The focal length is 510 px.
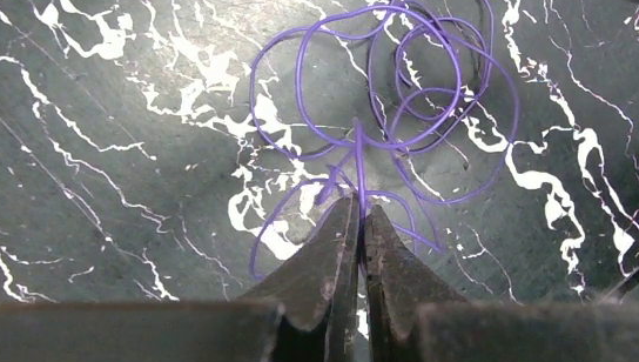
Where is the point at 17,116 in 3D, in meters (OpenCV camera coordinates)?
(-0.147, -0.032, 0.259)

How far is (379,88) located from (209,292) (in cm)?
14.8

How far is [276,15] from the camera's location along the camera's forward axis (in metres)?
0.272

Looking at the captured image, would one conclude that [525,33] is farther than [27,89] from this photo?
Yes

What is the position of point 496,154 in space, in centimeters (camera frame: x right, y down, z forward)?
(11.0, -1.6, 30.7)

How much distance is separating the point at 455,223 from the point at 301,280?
0.239 metres

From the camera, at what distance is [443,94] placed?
29.5 cm

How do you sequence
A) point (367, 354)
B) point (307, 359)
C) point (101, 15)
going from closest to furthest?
1. point (307, 359)
2. point (101, 15)
3. point (367, 354)

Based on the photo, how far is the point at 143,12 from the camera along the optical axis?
0.855 feet

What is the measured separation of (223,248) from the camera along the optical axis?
28.7 cm

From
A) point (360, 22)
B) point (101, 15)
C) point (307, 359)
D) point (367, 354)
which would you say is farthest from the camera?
point (367, 354)

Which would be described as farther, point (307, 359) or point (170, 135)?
point (170, 135)

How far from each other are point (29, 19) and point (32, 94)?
3.6cm

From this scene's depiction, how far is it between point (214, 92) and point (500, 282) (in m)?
0.212

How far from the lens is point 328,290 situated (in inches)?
3.25

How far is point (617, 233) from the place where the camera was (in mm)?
333

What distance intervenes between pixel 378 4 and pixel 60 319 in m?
0.272

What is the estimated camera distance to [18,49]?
254mm

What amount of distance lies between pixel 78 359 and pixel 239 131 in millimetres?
249

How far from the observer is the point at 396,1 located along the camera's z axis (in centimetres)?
28.1

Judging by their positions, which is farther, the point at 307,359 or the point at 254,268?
the point at 254,268

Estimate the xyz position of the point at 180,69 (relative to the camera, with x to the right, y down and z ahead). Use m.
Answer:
(-0.072, -0.058, 0.268)

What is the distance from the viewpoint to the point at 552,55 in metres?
0.303
